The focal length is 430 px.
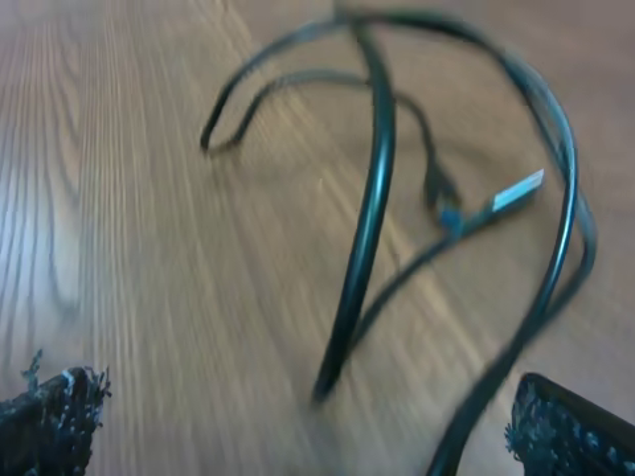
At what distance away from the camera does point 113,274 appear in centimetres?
22.2

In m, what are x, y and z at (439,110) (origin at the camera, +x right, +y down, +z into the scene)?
(0.082, -0.086, 0.289)

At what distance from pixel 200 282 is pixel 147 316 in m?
0.03

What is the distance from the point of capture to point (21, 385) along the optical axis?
0.18 m

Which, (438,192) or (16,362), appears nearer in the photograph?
(16,362)

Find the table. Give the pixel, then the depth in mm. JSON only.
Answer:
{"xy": [90, 198], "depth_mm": 268}

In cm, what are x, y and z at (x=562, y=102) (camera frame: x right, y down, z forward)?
(16.0, -8.9, 28.0)

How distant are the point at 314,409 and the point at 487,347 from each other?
73mm

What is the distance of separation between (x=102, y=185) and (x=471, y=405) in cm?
24.7

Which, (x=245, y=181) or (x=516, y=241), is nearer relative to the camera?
(x=516, y=241)

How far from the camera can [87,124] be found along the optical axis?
0.33 meters

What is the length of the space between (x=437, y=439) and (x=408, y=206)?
11.8 cm

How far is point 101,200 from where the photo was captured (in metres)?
0.27

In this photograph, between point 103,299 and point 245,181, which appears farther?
point 245,181

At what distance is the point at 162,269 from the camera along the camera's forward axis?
0.22 m

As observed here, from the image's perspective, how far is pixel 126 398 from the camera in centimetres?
17.5

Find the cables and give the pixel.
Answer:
(380, 158)

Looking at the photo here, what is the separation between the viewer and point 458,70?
32.3 cm

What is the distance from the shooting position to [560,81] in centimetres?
29.7
